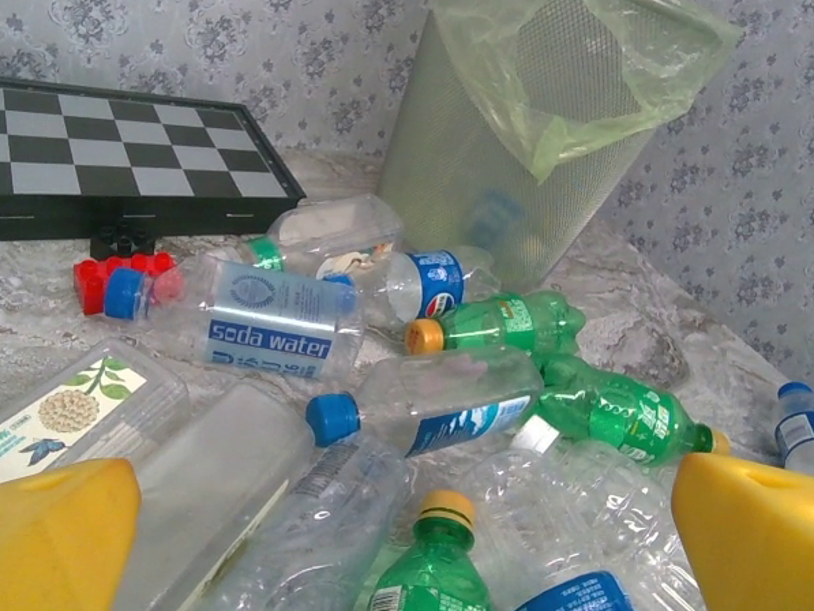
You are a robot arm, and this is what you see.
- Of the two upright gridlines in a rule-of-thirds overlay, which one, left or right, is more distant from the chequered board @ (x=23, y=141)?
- right
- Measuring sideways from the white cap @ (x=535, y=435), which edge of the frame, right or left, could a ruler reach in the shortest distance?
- right
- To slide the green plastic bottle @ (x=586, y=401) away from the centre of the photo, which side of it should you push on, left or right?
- left
